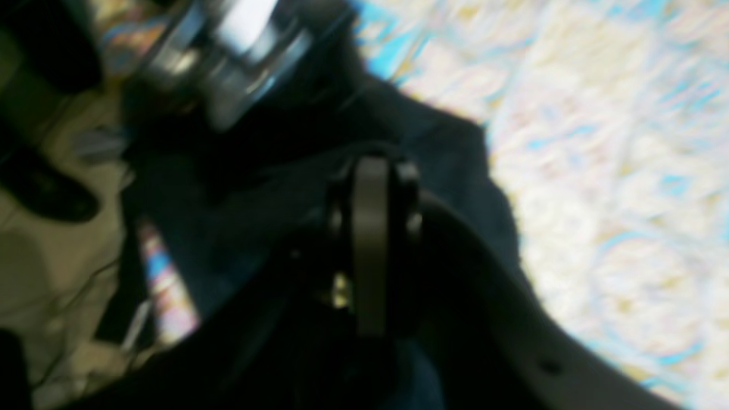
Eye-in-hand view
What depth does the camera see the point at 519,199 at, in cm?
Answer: 27.6 cm.
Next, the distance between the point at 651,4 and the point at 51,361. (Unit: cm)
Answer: 118.5 cm.
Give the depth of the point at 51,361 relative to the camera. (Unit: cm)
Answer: 89.9 cm.
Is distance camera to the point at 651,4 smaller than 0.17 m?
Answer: No.
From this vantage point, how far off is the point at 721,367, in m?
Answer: 0.250 m.
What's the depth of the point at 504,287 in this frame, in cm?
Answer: 7.4 cm.
